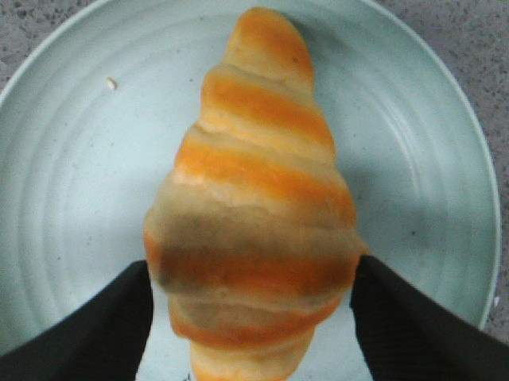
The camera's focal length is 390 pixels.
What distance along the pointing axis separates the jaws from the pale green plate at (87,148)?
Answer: approximately 5.4 cm
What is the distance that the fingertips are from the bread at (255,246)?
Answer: approximately 1.2 cm
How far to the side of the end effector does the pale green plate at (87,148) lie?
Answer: left: 6.8 cm
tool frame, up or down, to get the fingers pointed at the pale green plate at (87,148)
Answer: up
